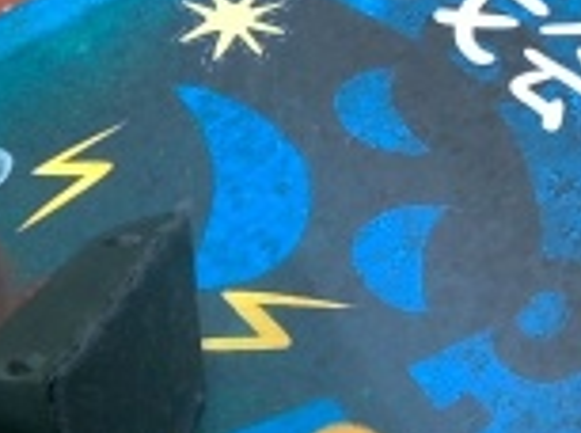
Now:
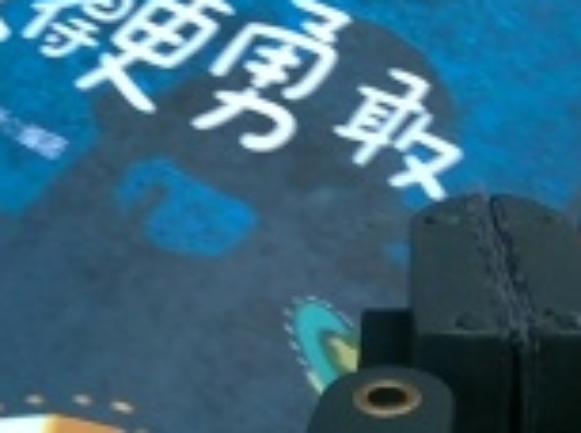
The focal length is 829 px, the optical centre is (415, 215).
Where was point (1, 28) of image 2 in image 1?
out of view
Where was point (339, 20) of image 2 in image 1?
out of view
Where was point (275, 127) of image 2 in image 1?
out of view
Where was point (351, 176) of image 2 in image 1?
out of view
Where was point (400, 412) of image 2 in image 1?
on the gripper
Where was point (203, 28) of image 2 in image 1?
out of view
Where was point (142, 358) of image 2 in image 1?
out of view
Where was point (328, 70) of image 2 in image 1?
out of view
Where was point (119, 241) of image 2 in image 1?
out of view
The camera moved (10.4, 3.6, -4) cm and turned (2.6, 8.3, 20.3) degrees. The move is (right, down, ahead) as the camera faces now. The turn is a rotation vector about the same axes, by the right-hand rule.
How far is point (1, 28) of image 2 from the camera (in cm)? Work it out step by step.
Match in image 1: out of view, so can't triangulate
Depth by eye ≈ 15.6 cm
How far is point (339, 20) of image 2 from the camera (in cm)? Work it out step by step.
Match in image 1: out of view, so can't triangulate
Depth by eye ≈ 15.2 cm
